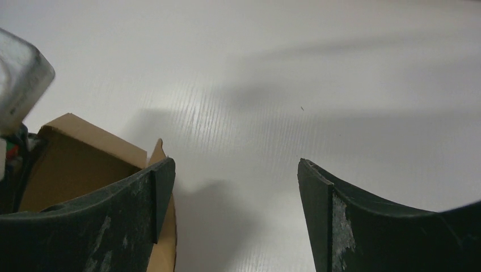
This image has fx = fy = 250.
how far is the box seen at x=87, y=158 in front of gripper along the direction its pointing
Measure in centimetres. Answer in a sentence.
Only counting the approach direction, the box seen at x=87, y=158 is forward of the fingertip plane by 5 cm.
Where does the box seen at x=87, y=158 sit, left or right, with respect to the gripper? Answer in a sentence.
In this image, the box seen at x=87, y=158 sits on the gripper's left.
